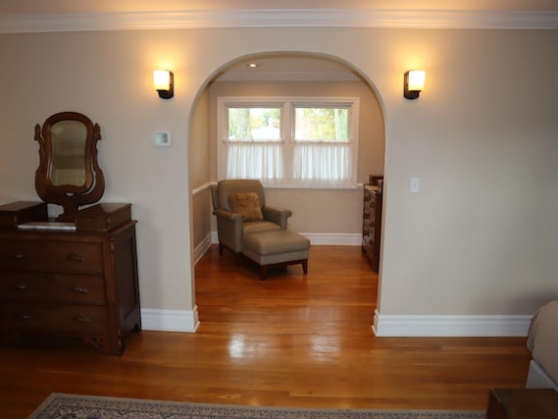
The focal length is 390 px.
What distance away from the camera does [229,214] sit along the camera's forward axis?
467 centimetres

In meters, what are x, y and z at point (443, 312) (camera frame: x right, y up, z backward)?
(1.30, -0.81, -3.08)

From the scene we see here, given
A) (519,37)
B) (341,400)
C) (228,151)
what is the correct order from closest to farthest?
(341,400) → (519,37) → (228,151)

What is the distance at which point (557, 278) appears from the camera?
3.02 m

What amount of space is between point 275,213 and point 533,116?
2928 mm

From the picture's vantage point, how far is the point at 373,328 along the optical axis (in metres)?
3.17

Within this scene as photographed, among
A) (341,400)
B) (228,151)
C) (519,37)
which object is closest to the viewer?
(341,400)

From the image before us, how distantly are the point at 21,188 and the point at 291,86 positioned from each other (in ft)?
11.6

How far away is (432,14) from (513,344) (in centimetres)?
249

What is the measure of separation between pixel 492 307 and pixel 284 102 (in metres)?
3.60

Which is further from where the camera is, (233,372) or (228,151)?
(228,151)

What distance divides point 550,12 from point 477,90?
25.9 inches

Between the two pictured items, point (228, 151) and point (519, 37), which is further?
point (228, 151)

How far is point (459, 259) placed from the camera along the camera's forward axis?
3010mm

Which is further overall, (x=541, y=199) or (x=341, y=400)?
(x=541, y=199)

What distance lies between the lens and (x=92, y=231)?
2.61 metres

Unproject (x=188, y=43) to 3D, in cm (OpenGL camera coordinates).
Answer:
(-65, 120, -278)

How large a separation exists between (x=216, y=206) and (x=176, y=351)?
8.04ft

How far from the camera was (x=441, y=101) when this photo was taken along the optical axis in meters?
2.81

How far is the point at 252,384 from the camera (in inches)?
97.0

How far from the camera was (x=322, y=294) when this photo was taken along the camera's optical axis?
3895 mm

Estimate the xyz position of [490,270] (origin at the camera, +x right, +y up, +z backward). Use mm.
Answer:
(1641, -471, -3026)

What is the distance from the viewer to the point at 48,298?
2719mm
